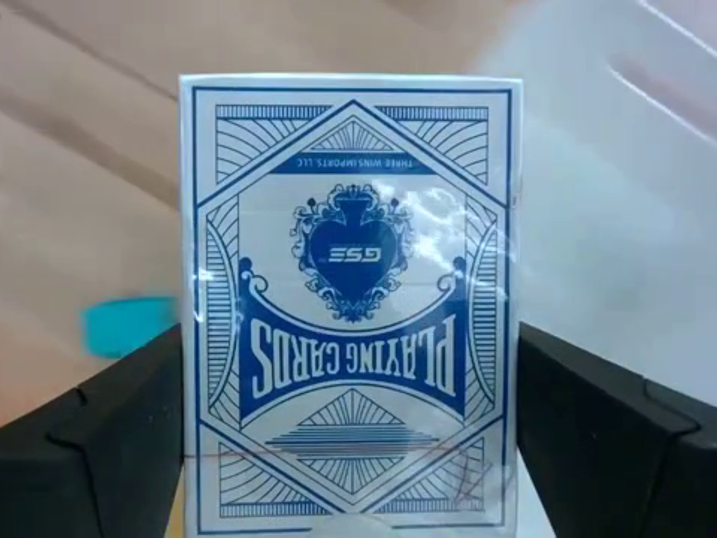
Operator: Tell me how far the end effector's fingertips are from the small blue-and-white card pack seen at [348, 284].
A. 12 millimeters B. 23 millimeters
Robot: B
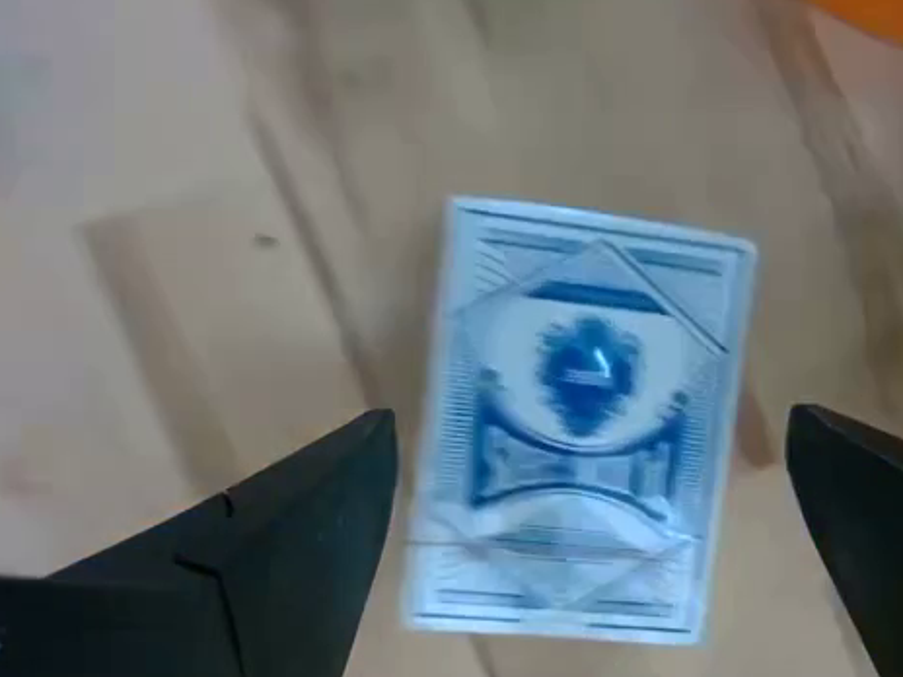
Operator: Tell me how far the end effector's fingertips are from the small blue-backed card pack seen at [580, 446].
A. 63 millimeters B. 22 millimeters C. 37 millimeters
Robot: B
